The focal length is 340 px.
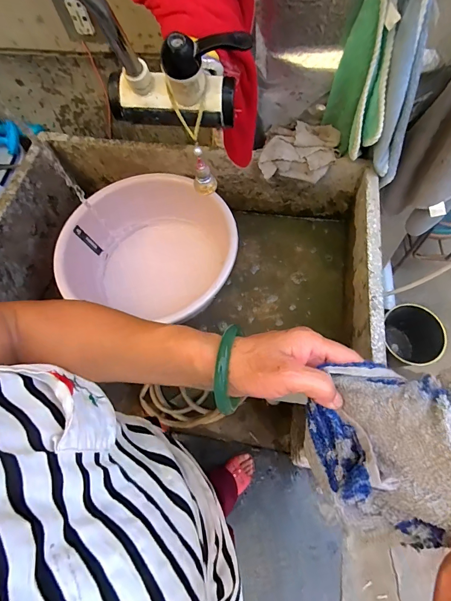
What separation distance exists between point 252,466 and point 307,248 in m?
0.81

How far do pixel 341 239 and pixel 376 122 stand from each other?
29.8 centimetres

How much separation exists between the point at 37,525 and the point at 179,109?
1.307 feet

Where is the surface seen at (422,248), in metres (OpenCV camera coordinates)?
(0.865, -0.232, 1.394)

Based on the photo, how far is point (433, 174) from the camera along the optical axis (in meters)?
0.60

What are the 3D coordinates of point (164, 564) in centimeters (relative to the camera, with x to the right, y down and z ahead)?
(-4.1, 18.4, 25.8)

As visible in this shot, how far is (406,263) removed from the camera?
1426 millimetres

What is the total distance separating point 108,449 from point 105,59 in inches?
27.45

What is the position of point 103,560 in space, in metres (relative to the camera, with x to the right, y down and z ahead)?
(-0.076, 0.164, 0.237)

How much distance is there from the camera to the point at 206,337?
296mm

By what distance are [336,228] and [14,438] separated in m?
0.77

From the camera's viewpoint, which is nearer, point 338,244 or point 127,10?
point 127,10

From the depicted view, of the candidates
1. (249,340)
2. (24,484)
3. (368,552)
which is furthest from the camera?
(368,552)

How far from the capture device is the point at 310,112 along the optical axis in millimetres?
633

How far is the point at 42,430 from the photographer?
253 millimetres

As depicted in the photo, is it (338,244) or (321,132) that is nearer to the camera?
(321,132)

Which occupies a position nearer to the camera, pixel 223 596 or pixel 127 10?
pixel 223 596

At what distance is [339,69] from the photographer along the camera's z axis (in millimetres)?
533

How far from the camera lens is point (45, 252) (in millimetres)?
787

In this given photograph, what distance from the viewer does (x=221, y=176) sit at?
76.5cm

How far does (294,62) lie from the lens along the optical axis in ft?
1.83

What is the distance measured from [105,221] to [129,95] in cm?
45.4

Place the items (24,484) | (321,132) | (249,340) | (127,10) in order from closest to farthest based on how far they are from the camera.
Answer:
(24,484)
(249,340)
(127,10)
(321,132)
